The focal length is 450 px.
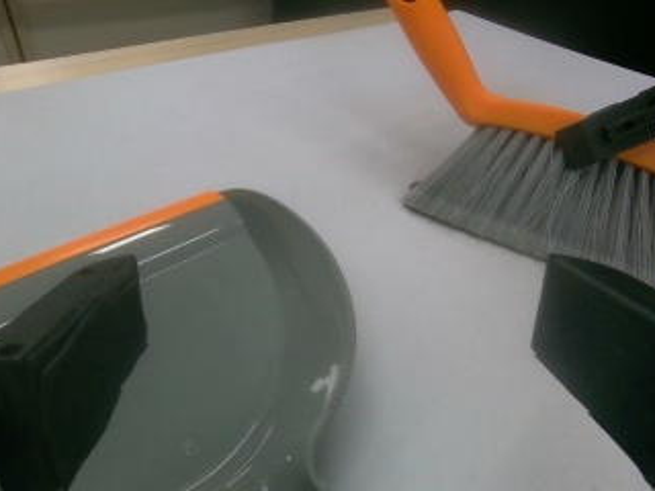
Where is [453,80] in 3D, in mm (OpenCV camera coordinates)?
(69, -92, 252)

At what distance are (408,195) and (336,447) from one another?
162 millimetres

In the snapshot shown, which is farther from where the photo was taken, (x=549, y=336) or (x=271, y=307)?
(x=271, y=307)

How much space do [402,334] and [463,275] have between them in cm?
5.5

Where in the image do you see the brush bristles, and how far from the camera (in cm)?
[522,201], 25.3 cm

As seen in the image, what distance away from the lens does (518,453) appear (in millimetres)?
165

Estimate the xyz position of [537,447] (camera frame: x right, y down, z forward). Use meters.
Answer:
(0.076, 0.074, 0.168)

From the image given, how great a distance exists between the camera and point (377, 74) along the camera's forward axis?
0.417 m

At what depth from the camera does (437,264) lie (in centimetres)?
23.3

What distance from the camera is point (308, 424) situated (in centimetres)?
15.8

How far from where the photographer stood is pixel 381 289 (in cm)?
21.5

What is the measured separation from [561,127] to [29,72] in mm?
410

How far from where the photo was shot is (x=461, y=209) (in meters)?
0.260

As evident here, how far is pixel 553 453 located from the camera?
0.550 ft

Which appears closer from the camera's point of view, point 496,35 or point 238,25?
point 496,35

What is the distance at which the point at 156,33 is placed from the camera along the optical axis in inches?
55.81

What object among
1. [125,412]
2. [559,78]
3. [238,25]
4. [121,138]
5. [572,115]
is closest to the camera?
[125,412]

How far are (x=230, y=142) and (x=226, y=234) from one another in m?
0.096

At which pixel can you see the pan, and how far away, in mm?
[248, 307], 191 mm
